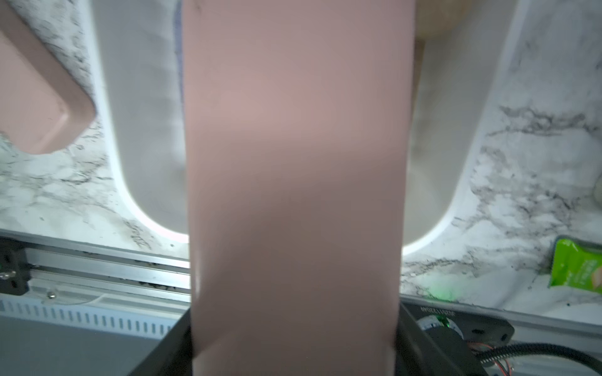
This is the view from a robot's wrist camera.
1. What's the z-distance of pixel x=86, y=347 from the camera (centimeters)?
29.2
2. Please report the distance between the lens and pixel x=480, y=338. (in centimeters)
27.3
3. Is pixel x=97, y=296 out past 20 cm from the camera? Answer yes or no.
Yes
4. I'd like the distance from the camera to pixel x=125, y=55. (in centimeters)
14.6
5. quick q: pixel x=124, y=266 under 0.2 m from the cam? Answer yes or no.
No
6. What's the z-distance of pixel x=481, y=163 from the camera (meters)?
0.218
